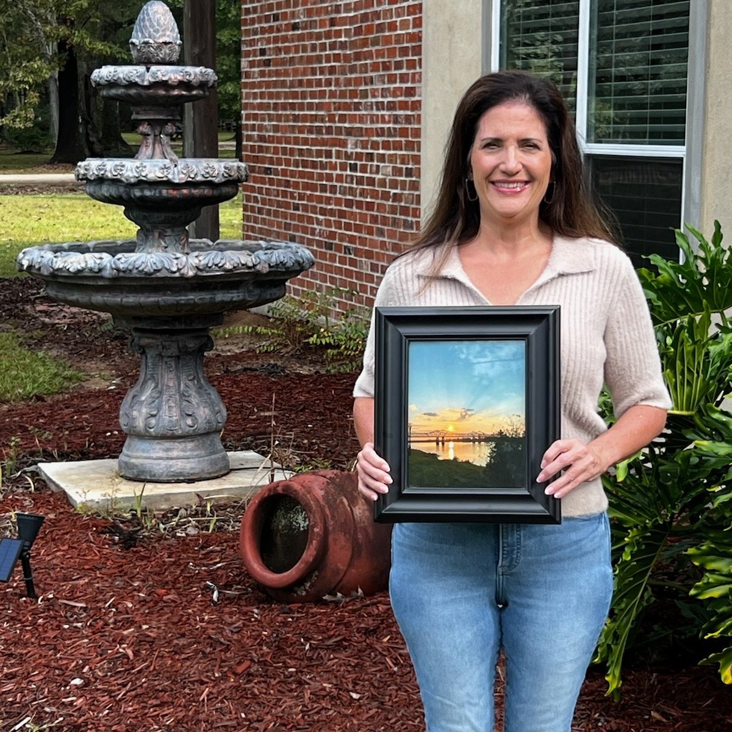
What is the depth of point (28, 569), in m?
5.094
